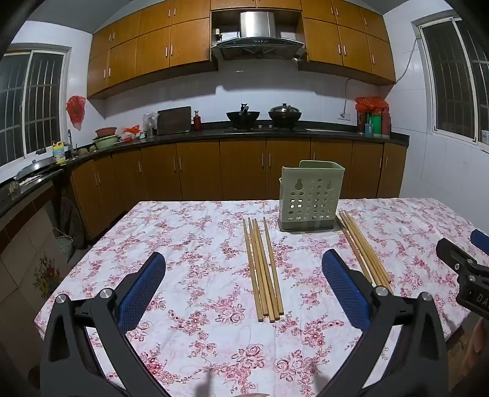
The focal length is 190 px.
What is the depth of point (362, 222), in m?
0.414
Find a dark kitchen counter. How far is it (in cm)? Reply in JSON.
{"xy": [275, 131], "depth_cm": 151.3}
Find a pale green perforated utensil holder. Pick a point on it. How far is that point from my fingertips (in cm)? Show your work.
Where the fingertips would meet: pixel (243, 247), depth ≈ 13.1 cm
Pale green perforated utensil holder: pixel (310, 200), depth ≈ 37.5 cm
Forward = object depth − fingertip depth = 37.5 − 13.1 = 24.4 cm
Right of the fingertips ≈ 13.8 cm
Down from the fingertips ≈ -3.1 cm
Distance = √(forward² + right² + down²) = √(24.4² + 13.8² + (-3.1)²) = 28.2 cm
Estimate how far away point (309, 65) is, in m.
1.477
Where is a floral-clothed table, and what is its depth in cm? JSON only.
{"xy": [189, 305], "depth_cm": 22.9}
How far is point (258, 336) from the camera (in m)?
0.184
